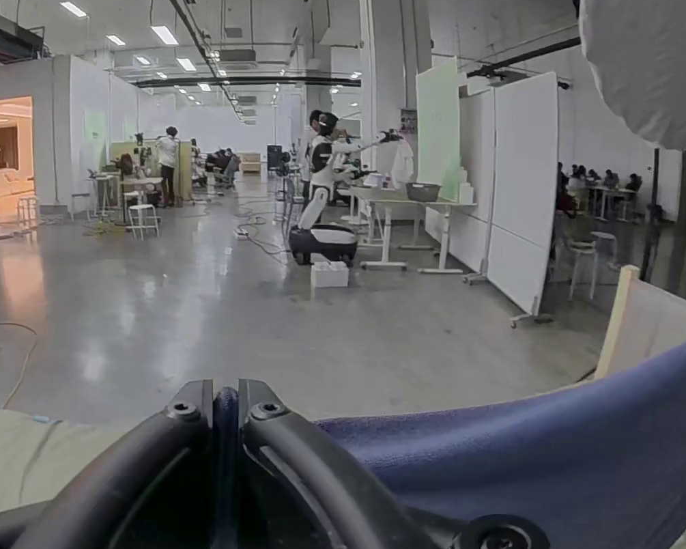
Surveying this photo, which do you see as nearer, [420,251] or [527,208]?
[527,208]

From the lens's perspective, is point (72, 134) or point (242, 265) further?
point (72, 134)

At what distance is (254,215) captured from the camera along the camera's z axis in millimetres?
6188

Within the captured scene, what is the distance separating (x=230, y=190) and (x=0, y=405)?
230.16 inches

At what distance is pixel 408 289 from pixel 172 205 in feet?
16.038

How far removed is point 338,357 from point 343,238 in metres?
1.795

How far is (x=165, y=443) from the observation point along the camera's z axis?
0.243 ft

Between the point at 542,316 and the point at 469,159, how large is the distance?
5.943ft

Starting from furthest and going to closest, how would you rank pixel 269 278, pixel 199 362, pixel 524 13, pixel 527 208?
pixel 524 13 → pixel 269 278 → pixel 527 208 → pixel 199 362

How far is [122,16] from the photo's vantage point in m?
5.171

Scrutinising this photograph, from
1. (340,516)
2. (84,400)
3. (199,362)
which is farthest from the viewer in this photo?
(199,362)

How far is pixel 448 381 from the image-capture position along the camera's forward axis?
2156 millimetres

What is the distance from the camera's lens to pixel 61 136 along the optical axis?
4966 millimetres

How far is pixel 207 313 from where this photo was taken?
2778mm

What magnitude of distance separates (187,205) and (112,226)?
6.067 ft

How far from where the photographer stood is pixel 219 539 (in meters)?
0.087

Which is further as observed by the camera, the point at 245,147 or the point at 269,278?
the point at 245,147

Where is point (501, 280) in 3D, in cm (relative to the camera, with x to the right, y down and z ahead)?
(141.2, 9.1, 335.5)

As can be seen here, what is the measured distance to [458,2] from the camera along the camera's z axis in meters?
6.181

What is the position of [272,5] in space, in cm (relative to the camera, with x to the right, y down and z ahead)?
(-104.9, -511.7, 616.2)

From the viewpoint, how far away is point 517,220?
121.00 inches

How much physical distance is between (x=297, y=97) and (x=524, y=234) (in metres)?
5.201

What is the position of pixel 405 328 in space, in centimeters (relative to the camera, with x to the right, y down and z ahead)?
(45.7, 38.3, 280.3)
